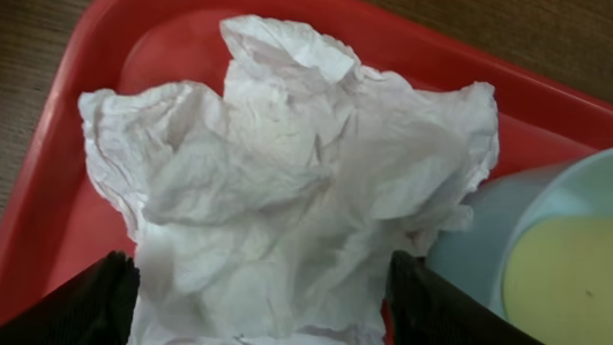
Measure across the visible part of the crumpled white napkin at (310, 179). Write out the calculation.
Actual size: about 12.7 cm
Edges: (90, 179), (484, 179)
Size in the image = 484 - 90 = 394 px
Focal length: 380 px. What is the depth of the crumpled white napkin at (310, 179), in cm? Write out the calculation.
Distance from the camera = focal length * actual size / size in the image = 380 * 12.7 / 394 = 12.2 cm
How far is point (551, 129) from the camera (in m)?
0.16
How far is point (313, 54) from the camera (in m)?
0.12
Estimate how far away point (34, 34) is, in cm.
12.8
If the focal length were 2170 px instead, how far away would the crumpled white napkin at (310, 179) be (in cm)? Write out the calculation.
Distance from the camera = focal length * actual size / size in the image = 2170 * 12.7 / 394 = 69.9 cm
